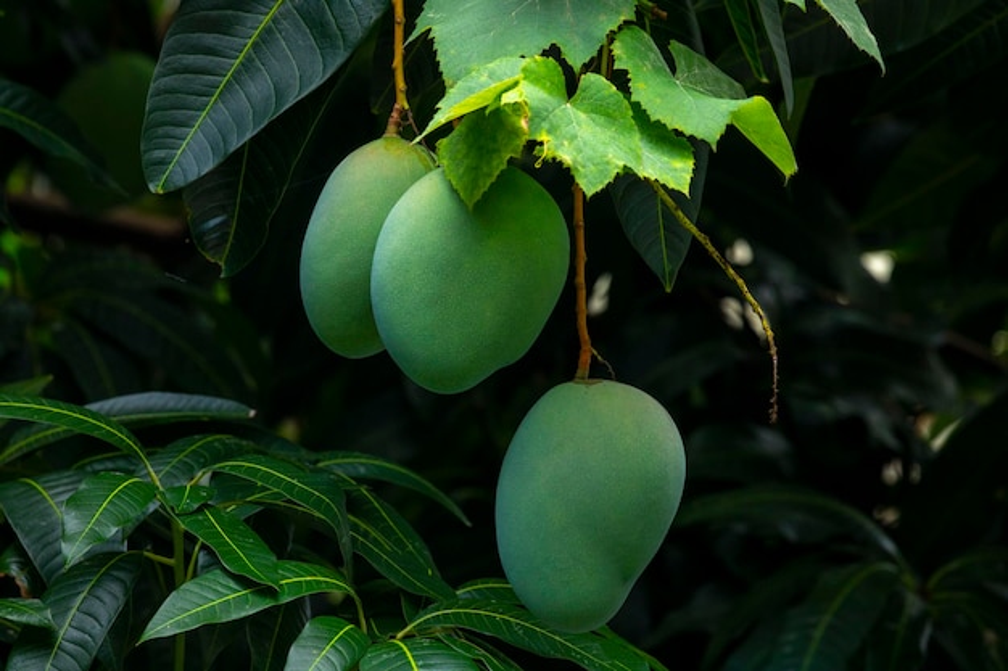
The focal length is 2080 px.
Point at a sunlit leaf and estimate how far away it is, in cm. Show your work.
Location: (234, 544)
Edges: (194, 512), (277, 578)
Apparent size = √((277 - 194)² + (578 - 512)²) = 106 px
Physical size ≈ 5.2 cm
Depth = focal length × physical size / apparent size = 2080 × 5.2 / 106 = 102.0 cm
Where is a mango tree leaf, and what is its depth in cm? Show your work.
Location: (237, 597)
Edges: (144, 629), (338, 573)
Apparent size = √((338 - 144)² + (629 - 573)²) = 202 px
Physical size ≈ 9.8 cm
Depth = focal length × physical size / apparent size = 2080 × 9.8 / 202 = 100.9 cm
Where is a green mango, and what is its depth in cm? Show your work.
Location: (585, 499)
Edges: (549, 625), (620, 383)
Apparent size = √((620 - 549)² + (625 - 383)²) = 252 px
Physical size ≈ 11.3 cm
Depth = focal length × physical size / apparent size = 2080 × 11.3 / 252 = 93.3 cm
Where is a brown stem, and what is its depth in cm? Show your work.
Location: (580, 284)
Edges: (575, 182), (585, 378)
Apparent size = √((585 - 575)² + (378 - 182)²) = 196 px
Physical size ≈ 9.0 cm
Depth = focal length × physical size / apparent size = 2080 × 9.0 / 196 = 95.5 cm
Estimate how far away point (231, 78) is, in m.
1.028
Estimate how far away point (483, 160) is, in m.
0.881
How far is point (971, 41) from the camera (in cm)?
138.0
